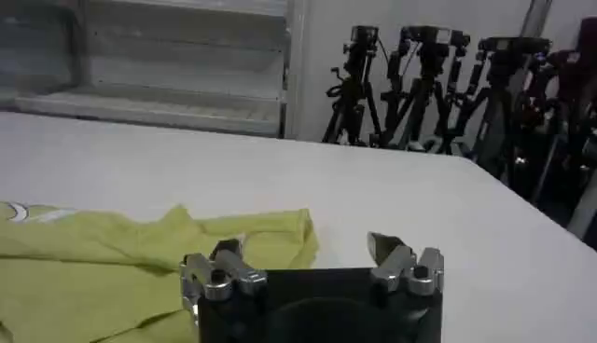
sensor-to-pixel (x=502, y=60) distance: 42.9 in
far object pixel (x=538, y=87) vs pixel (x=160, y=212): Pixel (x=538, y=87)
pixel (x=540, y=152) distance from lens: 46.1 in
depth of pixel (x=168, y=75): 53.0 in
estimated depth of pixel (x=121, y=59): 52.2 in
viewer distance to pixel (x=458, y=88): 52.9 in
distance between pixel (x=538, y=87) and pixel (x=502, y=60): 6.2 in
